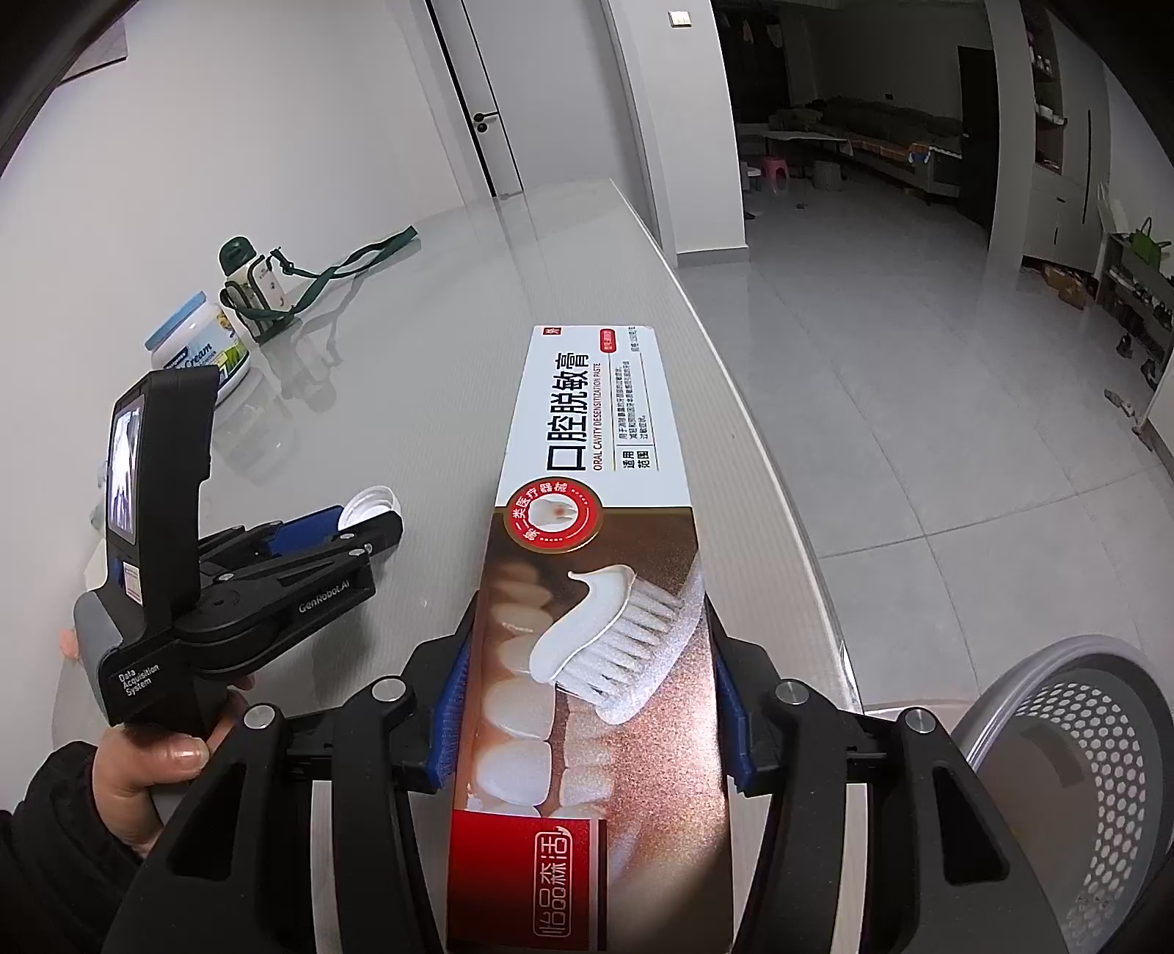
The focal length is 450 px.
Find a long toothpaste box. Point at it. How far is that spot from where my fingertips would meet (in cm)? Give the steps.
Where the fingertips would meet: at (592, 624), depth ~ 12.9 cm
Long toothpaste box: at (595, 588), depth ~ 9.7 cm
Ahead = object depth - fingertip depth = 9.7 - 12.9 = -3.2 cm
Right of the fingertips ~ 0.0 cm
Down from the fingertips ~ -1.7 cm
Distance = sqrt(ahead**2 + right**2 + down**2) = sqrt((-3.2)**2 + 0.0**2 + (-1.7)**2) = 3.6 cm
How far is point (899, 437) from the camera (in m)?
1.095
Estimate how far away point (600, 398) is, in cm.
13.7
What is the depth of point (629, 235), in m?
0.462
